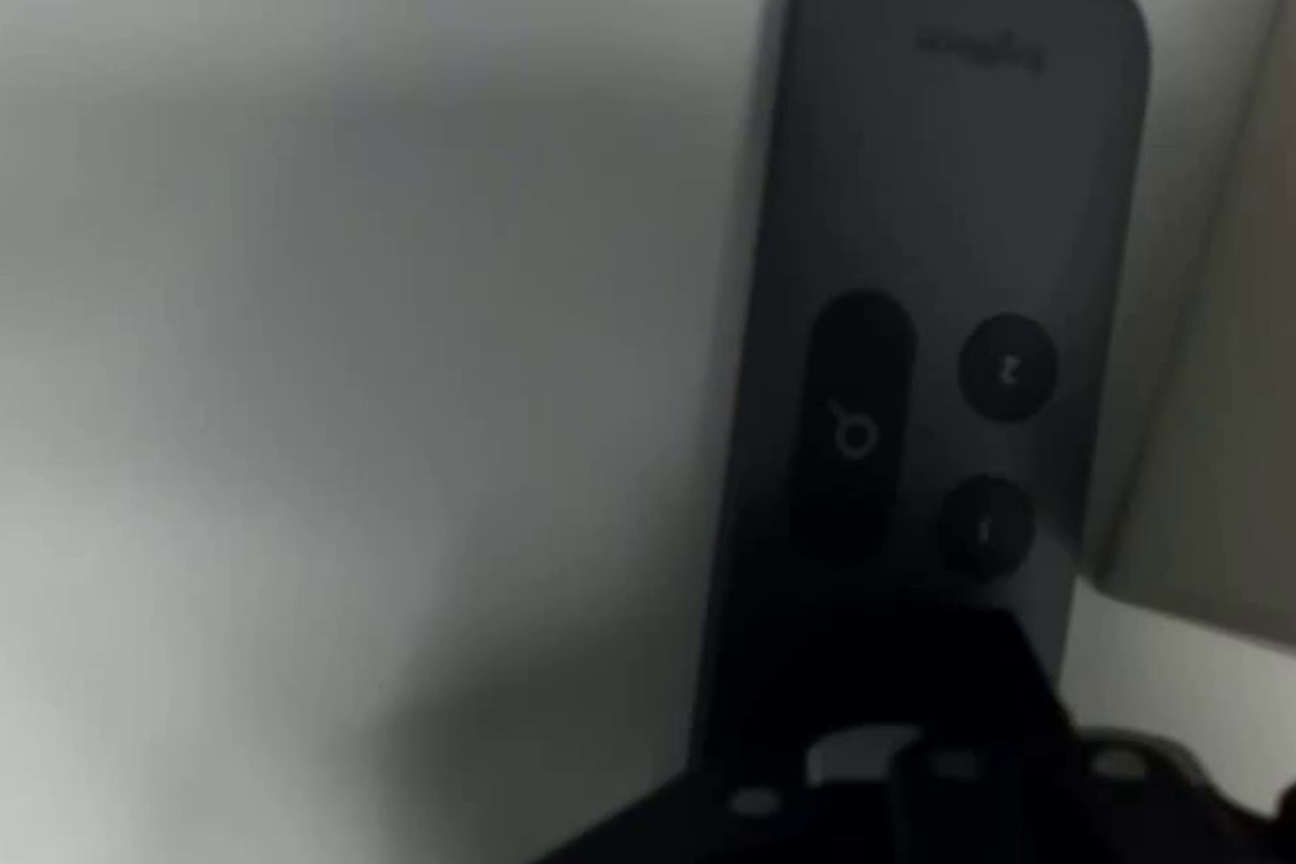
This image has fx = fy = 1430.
The long oval button at (x=862, y=346) is roughly 13 mm across.
The length of the long oval button at (x=862, y=346) is about 32 mm.
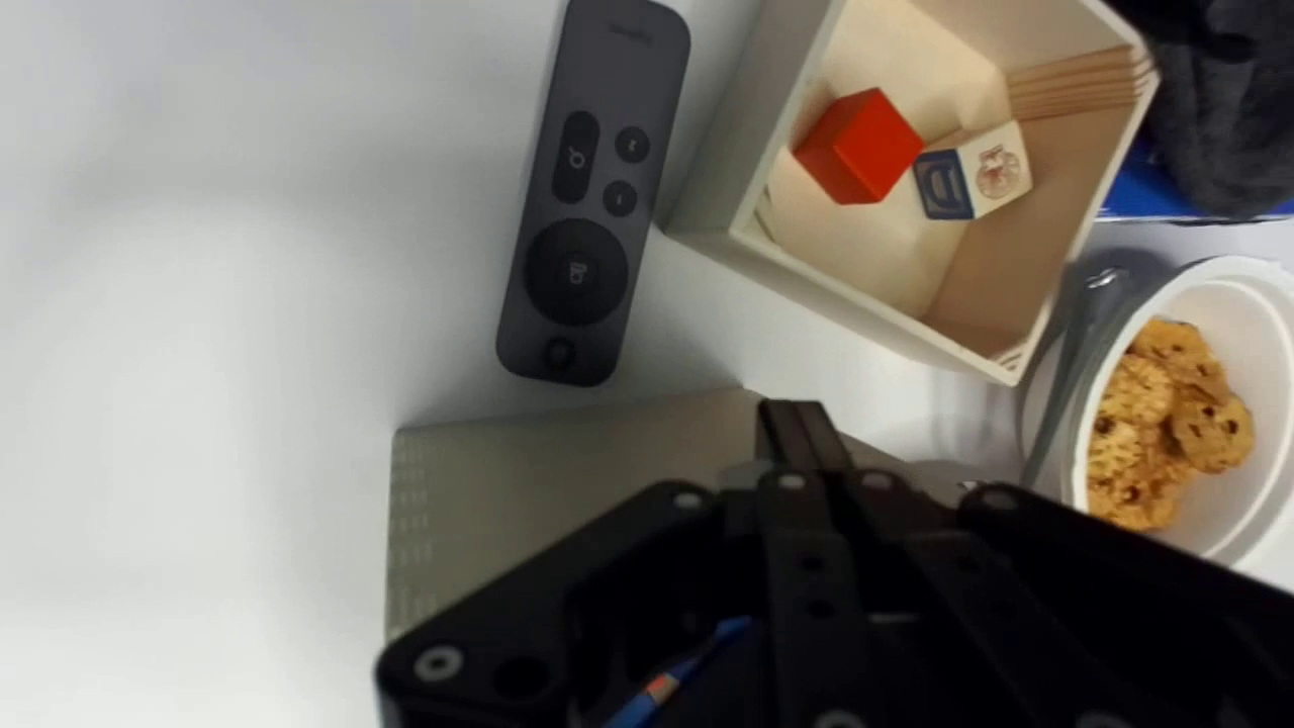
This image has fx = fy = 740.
The red block is roughly 38 mm across.
